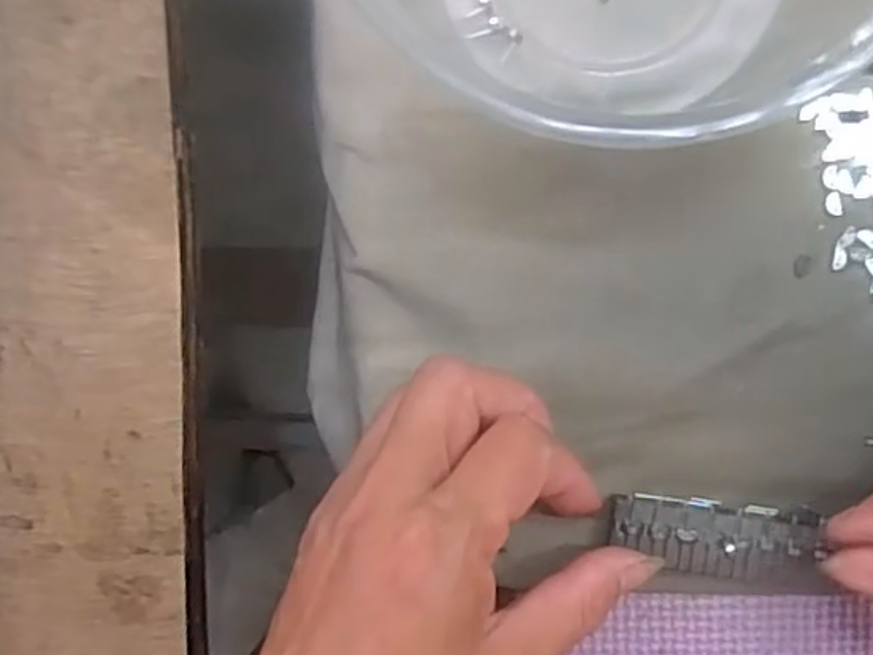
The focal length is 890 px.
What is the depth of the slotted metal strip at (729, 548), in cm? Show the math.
Endpoints: (605, 533), (825, 555)
Physical size ≈ 6.4 cm
Apparent size = √((825 − 605)² + (555 − 533)²) = 221 px
Depth = focal length × physical size / apparent size = 890 × 6.4 / 221 = 25.8 cm
